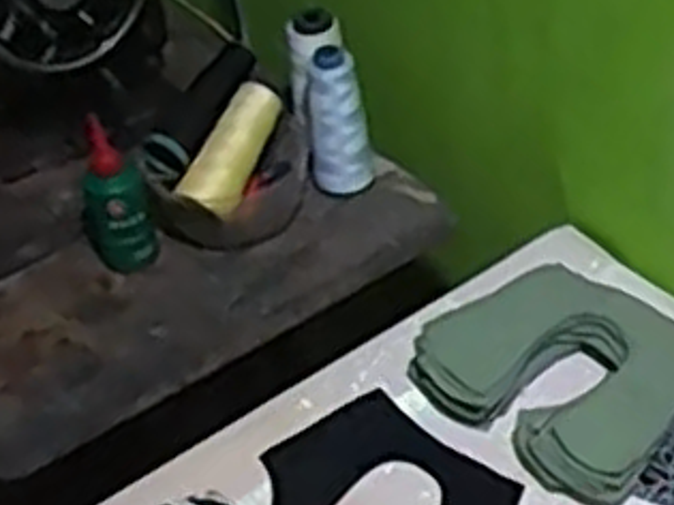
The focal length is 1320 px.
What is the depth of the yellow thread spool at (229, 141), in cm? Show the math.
Endpoints: (274, 91), (198, 208)
True span ≈ 10.2 cm
Span in pixels = sqrt((274 - 198)^2 + (208 - 91)^2) = 140 px
Depth = focal length * true span / span in pixels = 1320 * 10.2 / 140 = 96.2 cm
